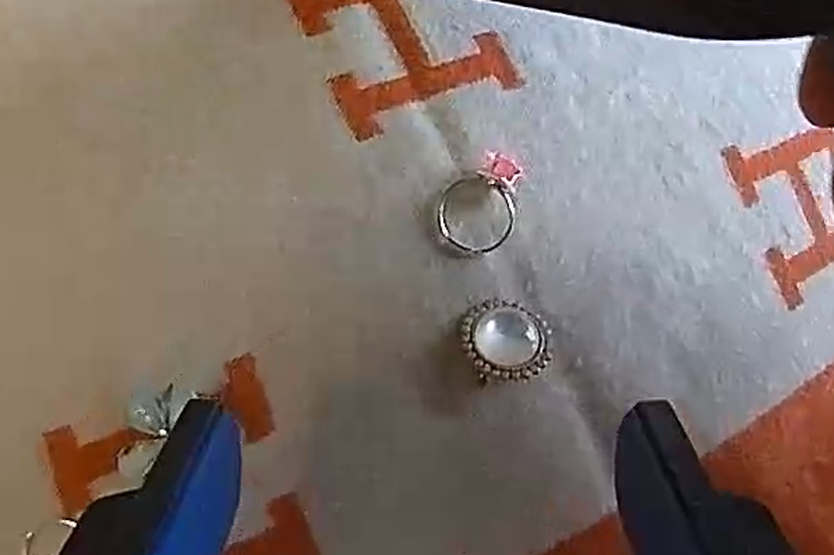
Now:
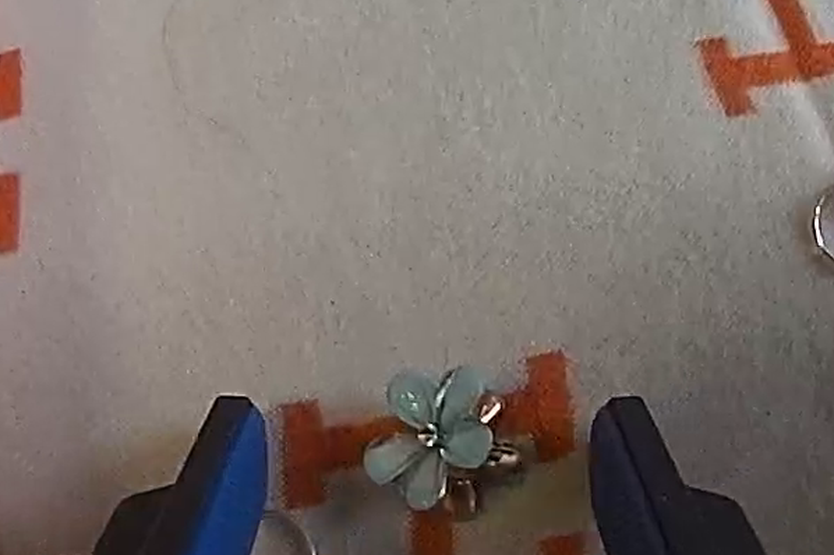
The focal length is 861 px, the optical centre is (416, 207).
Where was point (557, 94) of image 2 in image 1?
[216, 141]
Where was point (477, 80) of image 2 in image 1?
[149, 138]
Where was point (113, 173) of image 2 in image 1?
out of view
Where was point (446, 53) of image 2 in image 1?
[122, 118]
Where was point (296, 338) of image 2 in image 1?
[42, 377]
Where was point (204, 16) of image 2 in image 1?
out of view
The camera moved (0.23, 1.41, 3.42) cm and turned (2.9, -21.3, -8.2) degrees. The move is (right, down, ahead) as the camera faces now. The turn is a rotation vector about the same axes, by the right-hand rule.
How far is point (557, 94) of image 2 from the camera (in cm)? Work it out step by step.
Same point in image 1: (216, 141)
Lens distortion: small
Corrected for the turn = (216, 141) rotated by (-2.9, 21.3, 8.2) degrees = (548, 181)
Shift in y = 181 - 94 = 87 px
Pixels from centre = 181 - 207 = -26 px
Depth = (focal length * move down - pixels from centre * move ahead) / shift = (861 * 1.41 - (-26) * 3.42) / 87 = (1214.01 - (-88.92)) / 87 = 1302.93 / 87 = 15.0 cm
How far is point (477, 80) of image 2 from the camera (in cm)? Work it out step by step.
Same point in image 1: (149, 138)
Lens distortion: too large to triangulate
Depth ≈ 15.2 cm
